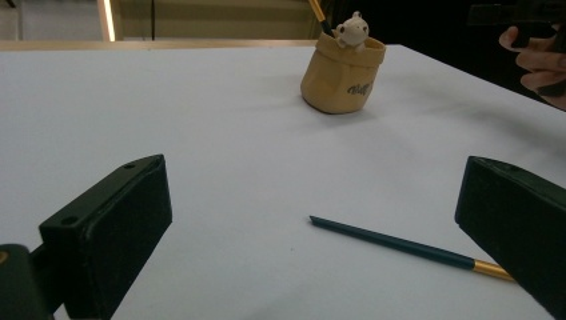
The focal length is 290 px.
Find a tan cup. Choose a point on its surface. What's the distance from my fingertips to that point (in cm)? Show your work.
Where the fingertips would meet: at (308, 165), depth ≈ 11.2 cm
Tan cup: at (338, 79), depth ≈ 30.7 cm
Forward = object depth − fingertip depth = 30.7 − 11.2 = 19.5 cm
Right of the fingertips ≈ 4.9 cm
Down from the fingertips ≈ -8.8 cm
Straight-line distance = √(forward² + right² + down²) = √(19.5² + 4.9² + (-8.8)²) = 21.9 cm
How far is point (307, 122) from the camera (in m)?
0.31
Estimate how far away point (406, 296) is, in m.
0.17
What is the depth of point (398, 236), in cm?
20.2
